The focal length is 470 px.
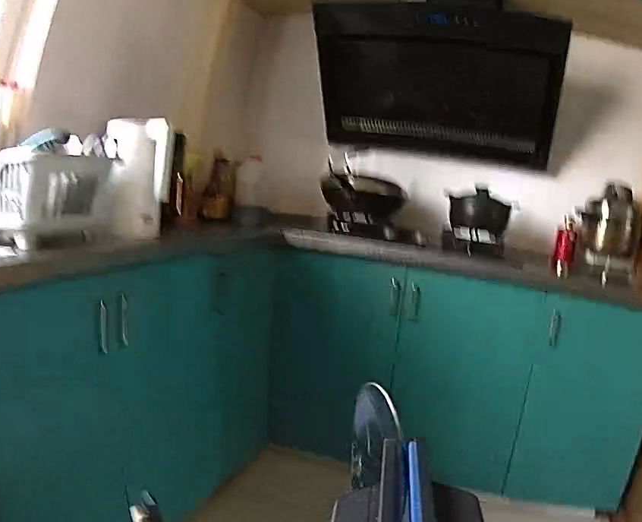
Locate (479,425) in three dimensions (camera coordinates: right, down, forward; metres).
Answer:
(0.485, 0.503, 1.319)

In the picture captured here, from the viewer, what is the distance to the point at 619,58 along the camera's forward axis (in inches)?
59.59

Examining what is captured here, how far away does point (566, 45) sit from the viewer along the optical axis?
125.8 cm

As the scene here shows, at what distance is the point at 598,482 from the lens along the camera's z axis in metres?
1.187

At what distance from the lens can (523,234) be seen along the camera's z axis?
1.702 m

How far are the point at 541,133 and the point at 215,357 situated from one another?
135.1 cm

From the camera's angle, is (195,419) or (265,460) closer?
(195,419)

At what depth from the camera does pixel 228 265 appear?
4.031 ft

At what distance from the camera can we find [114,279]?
84.5 cm

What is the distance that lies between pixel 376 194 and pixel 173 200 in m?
0.671

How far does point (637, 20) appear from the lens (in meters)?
1.255

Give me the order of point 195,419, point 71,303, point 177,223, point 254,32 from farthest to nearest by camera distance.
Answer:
point 254,32
point 177,223
point 195,419
point 71,303

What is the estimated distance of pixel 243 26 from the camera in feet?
6.152

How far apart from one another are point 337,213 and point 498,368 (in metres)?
0.761

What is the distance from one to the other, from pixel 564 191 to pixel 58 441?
1.803 meters

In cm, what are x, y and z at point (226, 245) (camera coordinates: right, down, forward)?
(-24.6, -4.3, 120.2)

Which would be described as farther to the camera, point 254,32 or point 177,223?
point 254,32
